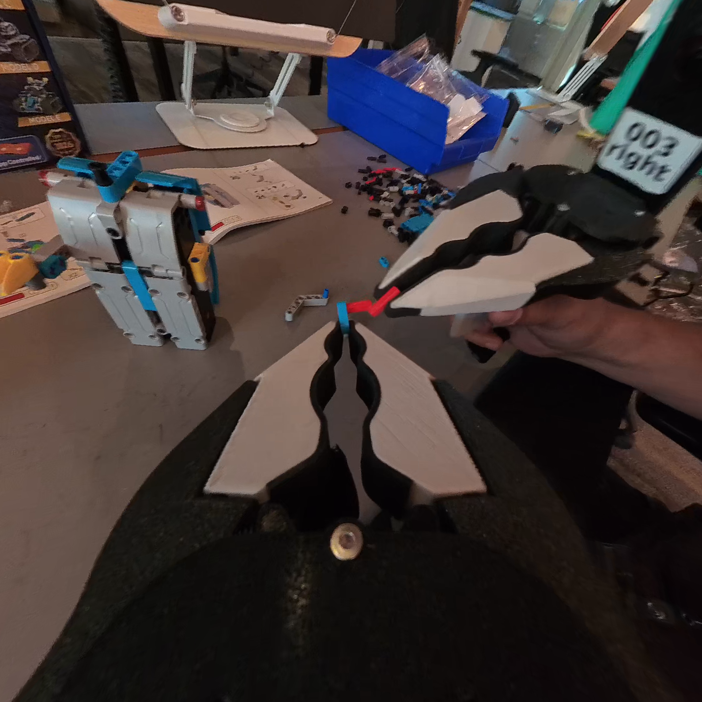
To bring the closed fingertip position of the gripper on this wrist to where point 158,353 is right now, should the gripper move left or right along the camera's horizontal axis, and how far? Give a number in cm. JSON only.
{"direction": "left", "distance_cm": 14.9}

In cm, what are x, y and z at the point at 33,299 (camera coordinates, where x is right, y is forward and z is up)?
(-24.9, 23.1, 4.0)

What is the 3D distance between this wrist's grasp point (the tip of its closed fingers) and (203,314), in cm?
13.1

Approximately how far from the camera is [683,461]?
1.133 m

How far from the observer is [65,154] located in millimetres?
342

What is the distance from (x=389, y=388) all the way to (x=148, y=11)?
0.481 m

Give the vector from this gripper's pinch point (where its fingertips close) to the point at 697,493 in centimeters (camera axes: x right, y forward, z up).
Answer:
(123.6, 89.8, -52.3)

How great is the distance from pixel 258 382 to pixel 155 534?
0.151 feet

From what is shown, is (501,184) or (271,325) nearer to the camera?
(501,184)

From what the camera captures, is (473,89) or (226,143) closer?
(226,143)

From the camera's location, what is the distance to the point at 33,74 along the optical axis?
0.940 ft

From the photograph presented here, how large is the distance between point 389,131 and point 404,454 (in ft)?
2.035

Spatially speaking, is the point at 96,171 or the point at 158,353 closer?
the point at 96,171

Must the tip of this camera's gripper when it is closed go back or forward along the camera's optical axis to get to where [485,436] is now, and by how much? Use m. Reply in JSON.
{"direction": "back", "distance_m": 0.077}

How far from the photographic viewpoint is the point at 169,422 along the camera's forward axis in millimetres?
200

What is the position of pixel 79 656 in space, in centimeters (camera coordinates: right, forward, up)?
(-3.9, 4.2, -4.4)

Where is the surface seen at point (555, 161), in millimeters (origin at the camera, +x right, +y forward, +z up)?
(509, 732, 472)

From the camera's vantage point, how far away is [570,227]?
0.154m

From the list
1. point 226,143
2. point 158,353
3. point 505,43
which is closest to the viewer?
point 158,353

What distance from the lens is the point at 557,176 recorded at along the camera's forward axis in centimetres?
17.1

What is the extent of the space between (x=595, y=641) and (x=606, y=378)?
31.2cm

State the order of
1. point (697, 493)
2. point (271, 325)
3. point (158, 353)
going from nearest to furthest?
1. point (158, 353)
2. point (271, 325)
3. point (697, 493)

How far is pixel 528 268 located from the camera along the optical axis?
13.2 centimetres

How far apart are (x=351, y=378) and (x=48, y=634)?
210 mm

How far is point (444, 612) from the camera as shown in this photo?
0.044 m

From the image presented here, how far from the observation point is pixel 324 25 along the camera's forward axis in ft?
1.296

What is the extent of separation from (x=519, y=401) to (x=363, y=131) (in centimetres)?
57.3
